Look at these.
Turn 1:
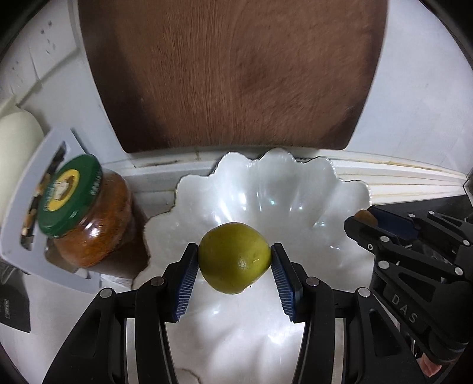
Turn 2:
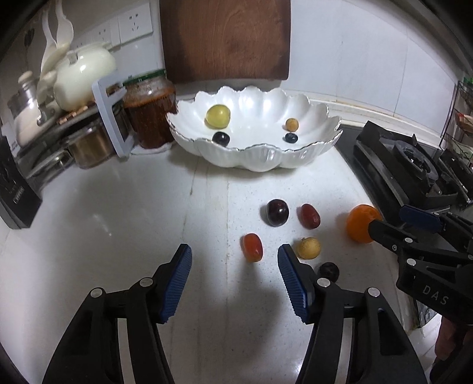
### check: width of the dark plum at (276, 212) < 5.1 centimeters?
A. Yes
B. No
A

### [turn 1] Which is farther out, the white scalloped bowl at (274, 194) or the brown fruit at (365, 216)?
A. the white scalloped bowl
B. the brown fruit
A

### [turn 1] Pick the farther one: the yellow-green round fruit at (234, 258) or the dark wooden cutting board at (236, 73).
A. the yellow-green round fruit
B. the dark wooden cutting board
B

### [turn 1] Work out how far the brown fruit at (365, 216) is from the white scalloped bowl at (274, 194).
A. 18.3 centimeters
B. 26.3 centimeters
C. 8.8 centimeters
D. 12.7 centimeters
D

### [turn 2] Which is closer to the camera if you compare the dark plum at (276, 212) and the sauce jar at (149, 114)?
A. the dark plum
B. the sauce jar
A

